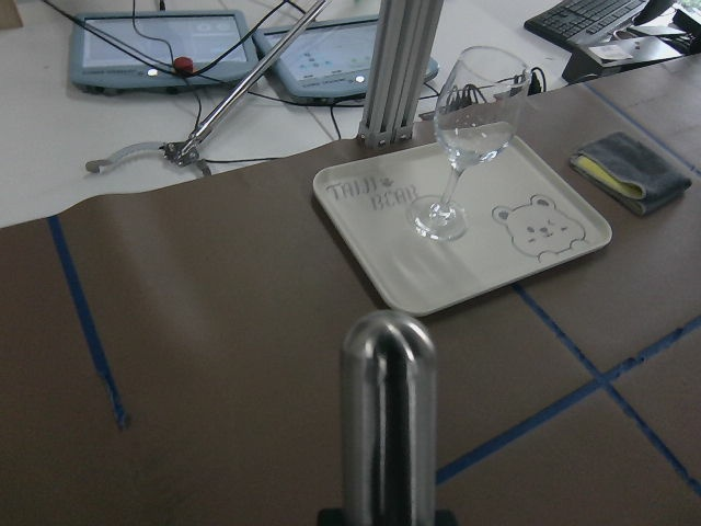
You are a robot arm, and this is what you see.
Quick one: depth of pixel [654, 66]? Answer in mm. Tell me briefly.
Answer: The z-distance from the camera to pixel [654, 66] is 806 mm.
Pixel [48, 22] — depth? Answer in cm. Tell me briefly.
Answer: From the lens, pixel [48, 22] is about 80.2 cm away.
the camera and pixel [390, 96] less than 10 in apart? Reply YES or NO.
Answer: NO
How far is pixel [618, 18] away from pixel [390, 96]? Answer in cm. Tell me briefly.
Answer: The estimated distance from pixel [390, 96] to pixel [618, 18] is 73.2 cm.
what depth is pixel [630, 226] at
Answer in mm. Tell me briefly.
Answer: Seen from the camera, pixel [630, 226] lies at a depth of 590 mm.
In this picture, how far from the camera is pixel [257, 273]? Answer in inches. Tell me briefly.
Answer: In this image, the depth of pixel [257, 273] is roughly 18.7 in.
